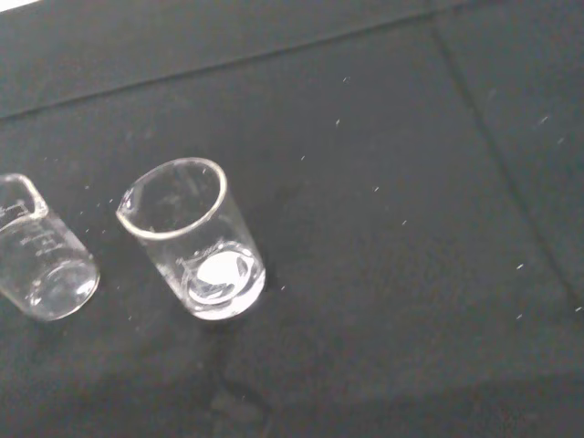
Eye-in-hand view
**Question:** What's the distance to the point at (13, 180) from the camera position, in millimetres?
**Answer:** Roughly 397mm.

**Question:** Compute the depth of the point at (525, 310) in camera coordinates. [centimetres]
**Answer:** 34.3cm from the camera.

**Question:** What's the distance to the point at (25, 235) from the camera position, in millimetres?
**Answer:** Around 377mm.

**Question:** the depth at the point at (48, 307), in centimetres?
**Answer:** 42.0cm or so.

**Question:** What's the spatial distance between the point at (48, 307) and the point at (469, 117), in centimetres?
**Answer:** Around 36.7cm.

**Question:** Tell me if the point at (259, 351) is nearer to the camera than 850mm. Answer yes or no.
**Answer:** Yes

